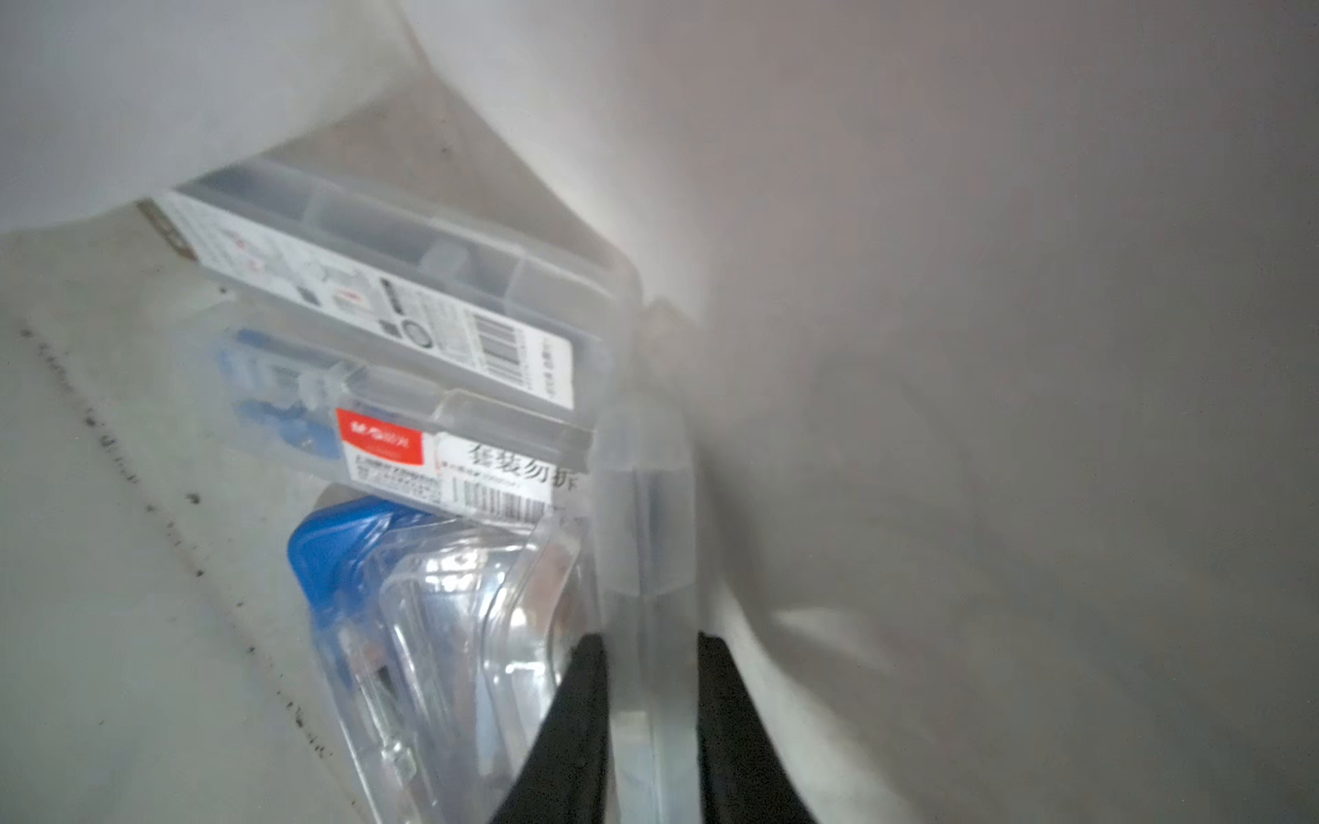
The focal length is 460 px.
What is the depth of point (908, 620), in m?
0.083
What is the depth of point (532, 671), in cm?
11.4
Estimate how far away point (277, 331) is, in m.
0.093
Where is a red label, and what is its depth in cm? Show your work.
Location: (391, 441)
Edge pixels: (339, 427), (423, 451)
Apparent size = √((423 − 339)² + (451 − 427)²) = 87 px
Real size ≈ 1.9 cm
Distance = focal length × real size / apparent size = 460 × 1.9 / 87 = 10.0 cm
